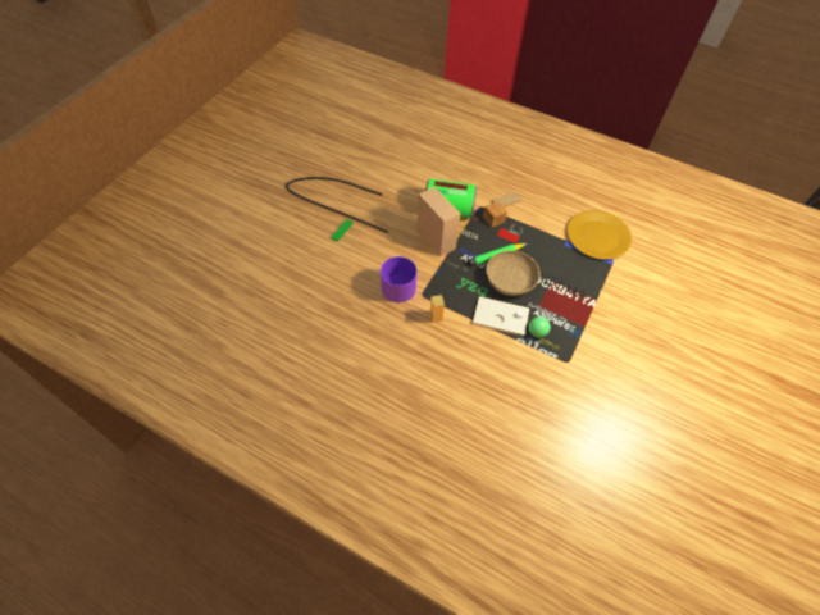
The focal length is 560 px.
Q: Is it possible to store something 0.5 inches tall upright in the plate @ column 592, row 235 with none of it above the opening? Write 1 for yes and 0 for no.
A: 0
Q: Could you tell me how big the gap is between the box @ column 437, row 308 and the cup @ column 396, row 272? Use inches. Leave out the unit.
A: 2.0
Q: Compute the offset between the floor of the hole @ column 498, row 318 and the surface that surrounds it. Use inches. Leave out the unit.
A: 0.3
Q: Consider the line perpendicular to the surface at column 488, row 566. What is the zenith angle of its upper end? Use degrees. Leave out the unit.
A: 0
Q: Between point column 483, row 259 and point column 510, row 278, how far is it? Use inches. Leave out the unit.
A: 2.7
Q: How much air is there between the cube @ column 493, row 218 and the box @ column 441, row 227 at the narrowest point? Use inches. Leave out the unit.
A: 4.1
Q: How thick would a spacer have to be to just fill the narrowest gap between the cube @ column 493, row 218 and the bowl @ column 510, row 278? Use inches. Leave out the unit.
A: 3.6
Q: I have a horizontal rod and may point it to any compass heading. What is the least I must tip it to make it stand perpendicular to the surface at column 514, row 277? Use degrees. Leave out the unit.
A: 90
